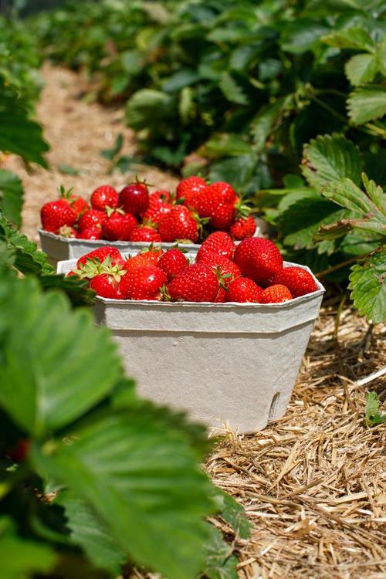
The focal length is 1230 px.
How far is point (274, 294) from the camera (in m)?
0.832
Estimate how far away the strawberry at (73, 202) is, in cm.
99.3
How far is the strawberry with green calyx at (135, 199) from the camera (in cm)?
97.0
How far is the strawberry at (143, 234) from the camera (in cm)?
94.5
